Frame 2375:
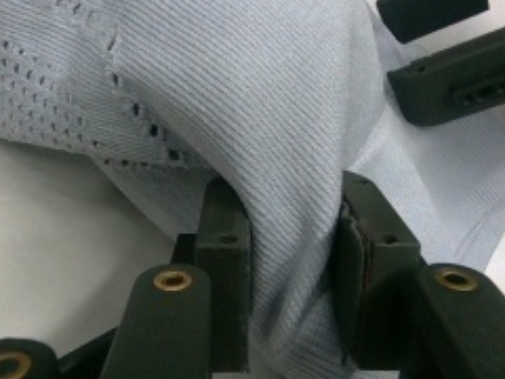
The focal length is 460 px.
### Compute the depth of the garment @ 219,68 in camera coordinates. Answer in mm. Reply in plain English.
That's 85 millimeters.

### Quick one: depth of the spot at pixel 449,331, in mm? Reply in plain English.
About 60 millimeters from the camera.

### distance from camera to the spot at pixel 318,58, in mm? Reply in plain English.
Close to 93 millimeters.

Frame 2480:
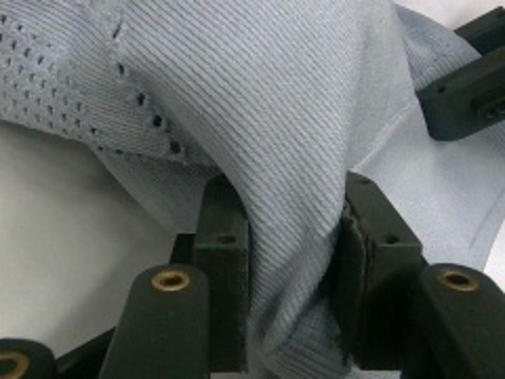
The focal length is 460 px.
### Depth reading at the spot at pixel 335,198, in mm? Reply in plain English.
I'd estimate 90 millimeters.

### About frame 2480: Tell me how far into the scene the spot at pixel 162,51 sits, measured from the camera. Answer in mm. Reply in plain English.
It's roughly 84 millimeters from the lens.

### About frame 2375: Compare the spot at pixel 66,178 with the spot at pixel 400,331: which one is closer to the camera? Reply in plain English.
The spot at pixel 400,331, it seems.

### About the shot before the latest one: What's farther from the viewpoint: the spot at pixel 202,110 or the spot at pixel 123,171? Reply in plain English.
I'd go with the spot at pixel 123,171.

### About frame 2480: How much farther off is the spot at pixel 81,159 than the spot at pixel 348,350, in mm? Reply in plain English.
Close to 56 millimeters.

